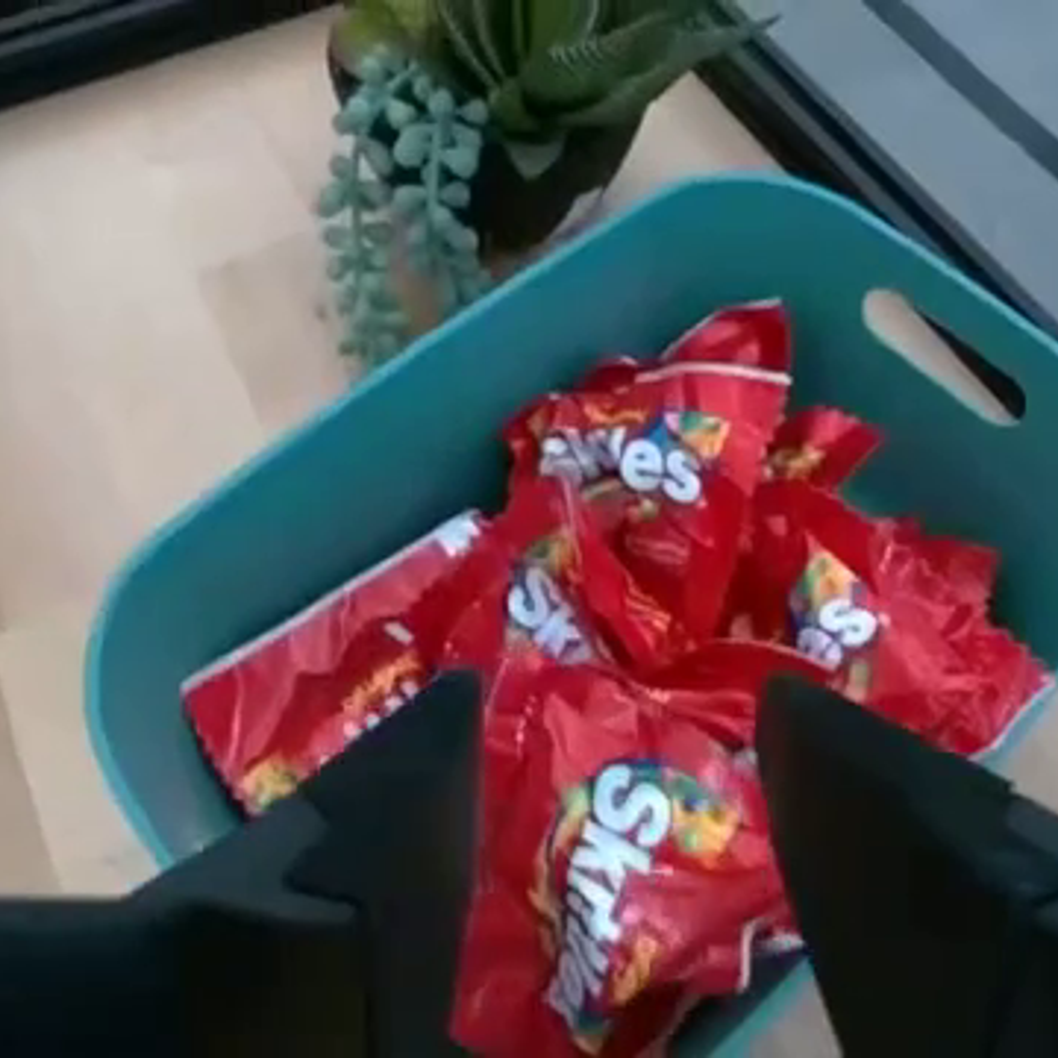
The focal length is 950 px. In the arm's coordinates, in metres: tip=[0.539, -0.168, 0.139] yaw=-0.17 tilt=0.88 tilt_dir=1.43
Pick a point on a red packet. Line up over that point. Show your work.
Red packet: pixel (268, 730)
Going straight down, the gripper lands at: (611, 830)
Error right in the image ≈ -0.070 m
Error up in the image ≈ 0.026 m
Image right, in the arm's axes = (cos(yaw), sin(yaw)) = (cos(-0.17), sin(-0.17)) = (0.986, -0.169)
Image up, in the arm's axes = (-sin(yaw), cos(yaw)) = (0.169, 0.986)
Move = error right × image right + error up × image up = -0.070 × (0.986, -0.169) + 0.026 × (0.169, 0.986) = (-0.065, 0.037) m
Goal = tip + move = (0.539, -0.168) + (-0.065, 0.037) = (0.474, -0.131) m
Length of the move = √((-0.065)² + 0.037²) = 0.075 m
Lined up before moving (within 0.02 m)? 0.075 ≥ 0.02, so no
